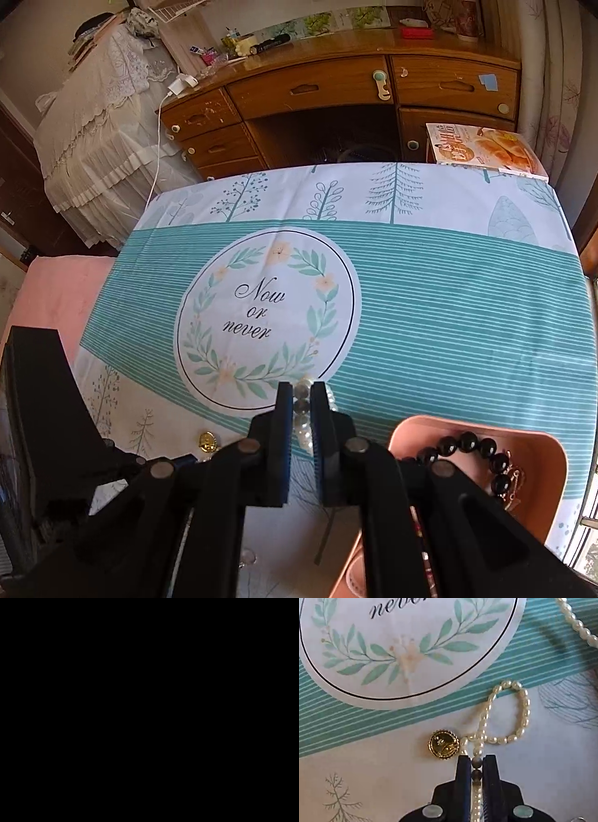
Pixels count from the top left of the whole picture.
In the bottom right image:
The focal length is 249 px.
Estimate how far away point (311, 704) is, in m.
0.167
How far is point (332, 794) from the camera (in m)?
0.158
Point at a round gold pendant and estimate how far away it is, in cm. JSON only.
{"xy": [443, 745], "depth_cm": 15.8}
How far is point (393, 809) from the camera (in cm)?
15.6
